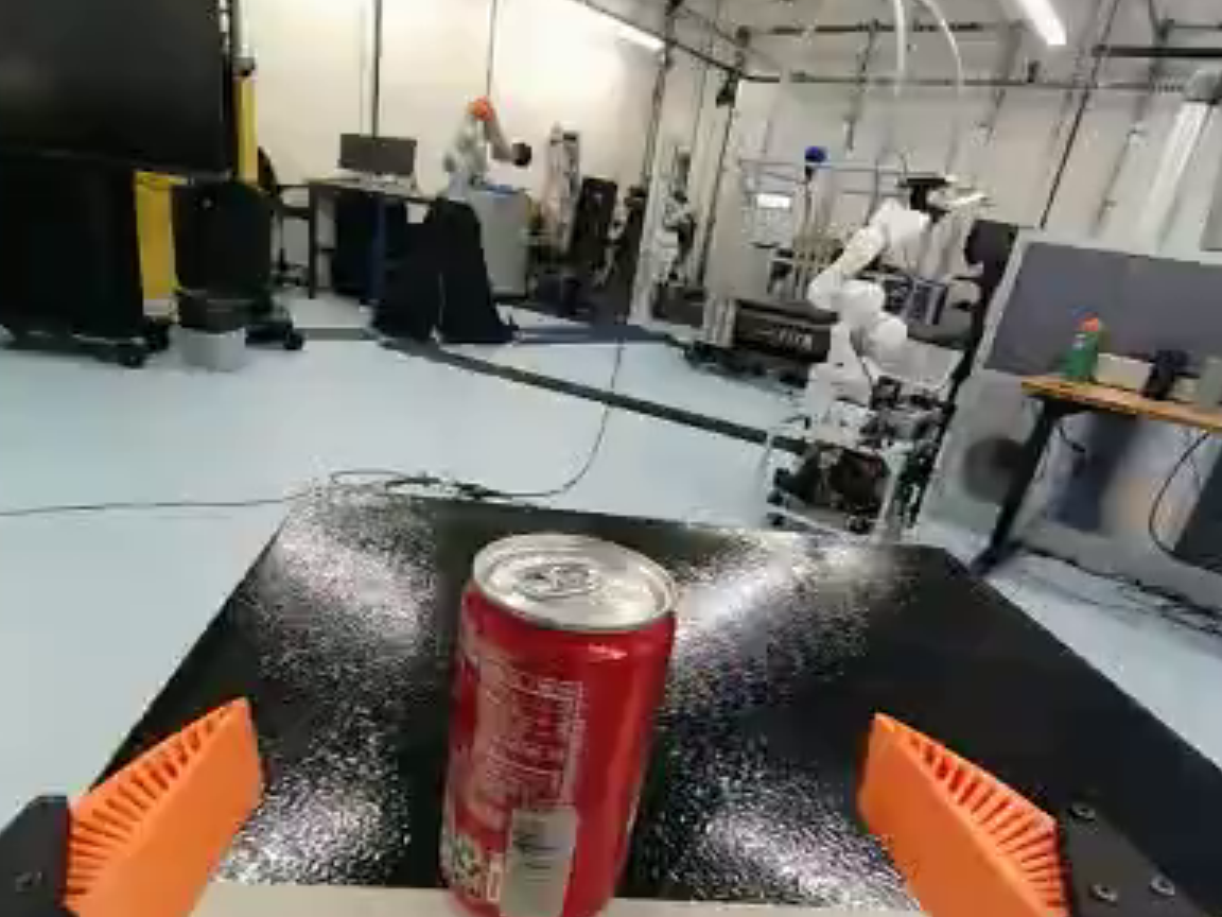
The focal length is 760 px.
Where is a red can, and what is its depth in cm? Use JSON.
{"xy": [561, 657], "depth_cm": 22.9}
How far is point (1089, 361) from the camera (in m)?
2.744
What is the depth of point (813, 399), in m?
2.873
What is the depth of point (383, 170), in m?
6.301
